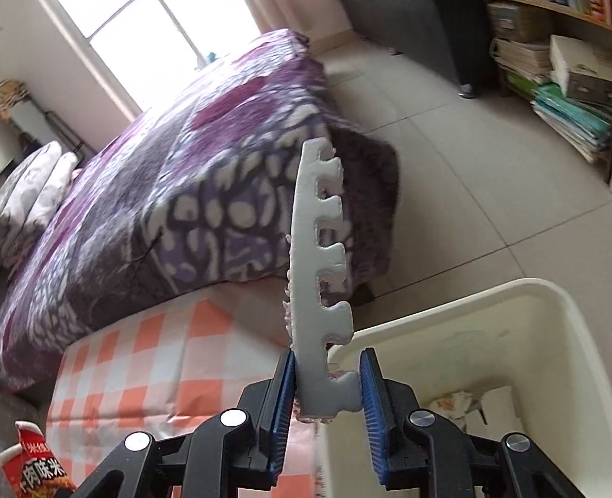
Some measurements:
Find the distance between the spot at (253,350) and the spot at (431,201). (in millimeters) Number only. 529
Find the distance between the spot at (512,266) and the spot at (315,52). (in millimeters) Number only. 2060
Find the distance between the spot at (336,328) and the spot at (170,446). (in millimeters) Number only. 78
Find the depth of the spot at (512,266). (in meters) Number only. 0.489
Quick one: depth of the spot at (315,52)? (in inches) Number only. 76.5
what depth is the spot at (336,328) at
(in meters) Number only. 0.124
